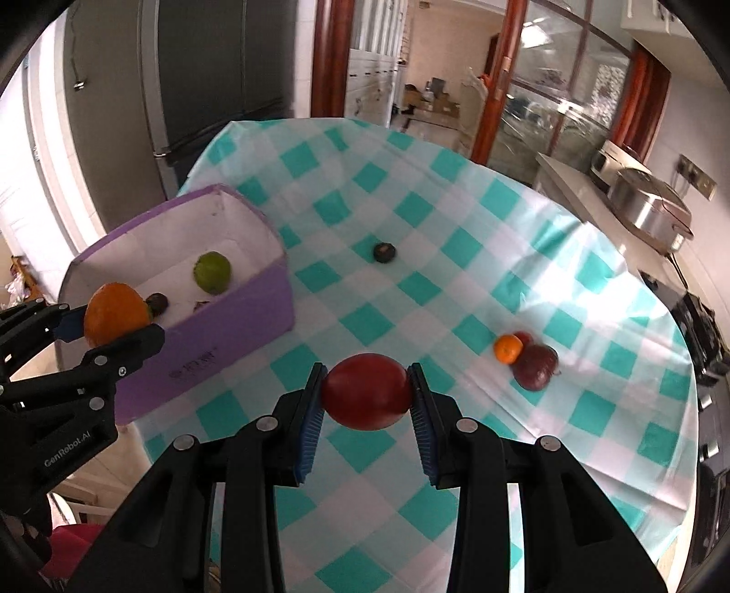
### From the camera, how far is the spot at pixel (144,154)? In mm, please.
509 mm.

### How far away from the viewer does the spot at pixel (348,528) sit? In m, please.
0.215 m.

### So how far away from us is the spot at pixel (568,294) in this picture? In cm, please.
36.8 cm.

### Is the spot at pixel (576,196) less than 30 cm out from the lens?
No.

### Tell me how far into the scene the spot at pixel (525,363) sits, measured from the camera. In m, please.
0.320 m.

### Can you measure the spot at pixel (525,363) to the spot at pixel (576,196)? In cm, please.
68.1 cm.

